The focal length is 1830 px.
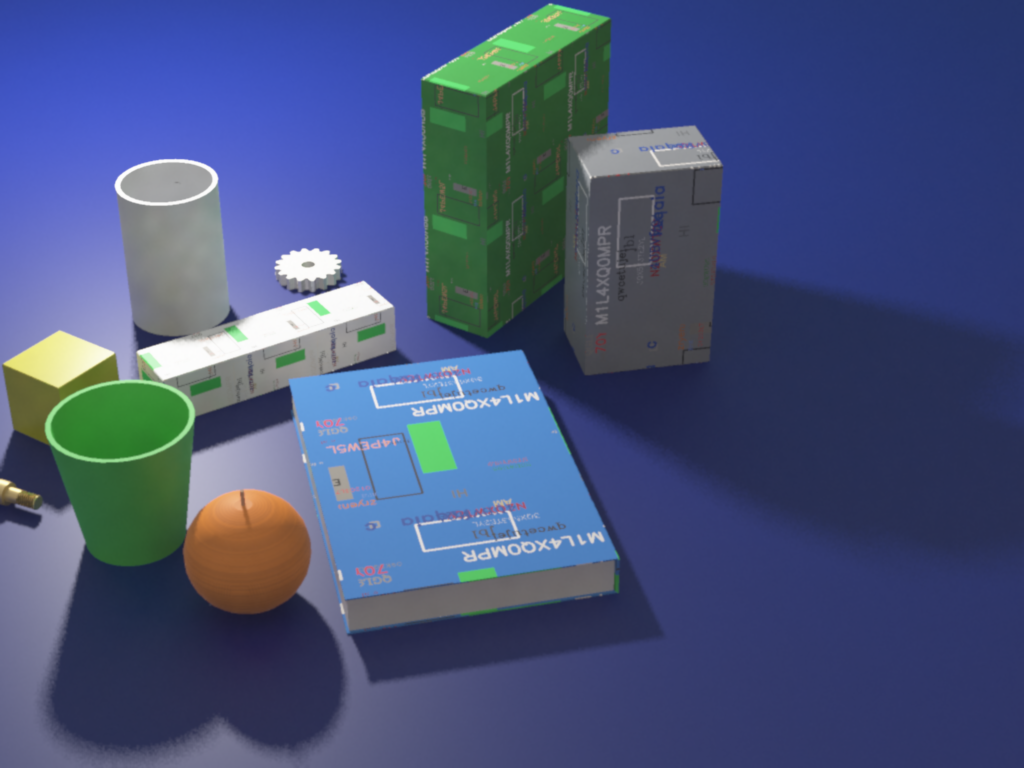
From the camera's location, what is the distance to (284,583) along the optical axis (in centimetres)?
106.7

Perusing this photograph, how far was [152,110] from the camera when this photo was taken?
170.1 centimetres

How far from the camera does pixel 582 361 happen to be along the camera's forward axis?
131.9cm

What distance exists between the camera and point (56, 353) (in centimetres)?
124.1

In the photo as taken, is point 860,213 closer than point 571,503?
No

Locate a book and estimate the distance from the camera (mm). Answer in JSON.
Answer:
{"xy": [447, 492], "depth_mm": 1153}

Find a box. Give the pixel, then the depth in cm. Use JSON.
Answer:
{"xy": [641, 248], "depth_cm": 126.9}

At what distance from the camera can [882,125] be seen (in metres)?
1.676

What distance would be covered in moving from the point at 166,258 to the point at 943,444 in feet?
1.861

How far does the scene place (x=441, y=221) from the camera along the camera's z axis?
1.331m

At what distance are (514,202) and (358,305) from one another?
13.6 centimetres

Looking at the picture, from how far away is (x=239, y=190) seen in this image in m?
1.563

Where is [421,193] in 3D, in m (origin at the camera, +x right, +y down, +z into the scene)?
(-0.077, -0.163, 1.559)

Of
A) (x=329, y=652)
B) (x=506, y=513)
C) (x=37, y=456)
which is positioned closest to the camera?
(x=329, y=652)

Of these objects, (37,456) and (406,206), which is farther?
(406,206)

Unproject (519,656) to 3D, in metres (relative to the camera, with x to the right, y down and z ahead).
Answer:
(0.004, 0.159, 1.063)

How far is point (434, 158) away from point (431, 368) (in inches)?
6.05

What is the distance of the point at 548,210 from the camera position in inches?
54.37

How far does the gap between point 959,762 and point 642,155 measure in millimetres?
476
